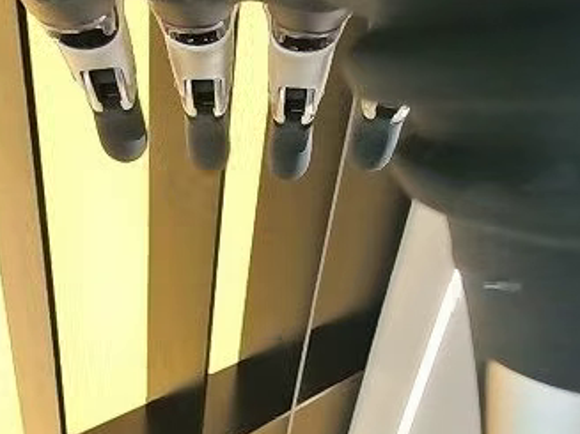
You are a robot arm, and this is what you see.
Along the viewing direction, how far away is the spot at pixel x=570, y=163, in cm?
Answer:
6.5
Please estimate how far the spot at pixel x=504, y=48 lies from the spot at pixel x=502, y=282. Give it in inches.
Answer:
1.2
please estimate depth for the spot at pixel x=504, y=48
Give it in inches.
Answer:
2.4
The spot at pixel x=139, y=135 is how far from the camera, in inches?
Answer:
6.4
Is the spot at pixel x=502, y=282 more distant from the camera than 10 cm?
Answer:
No
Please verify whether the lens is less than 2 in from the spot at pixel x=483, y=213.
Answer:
No
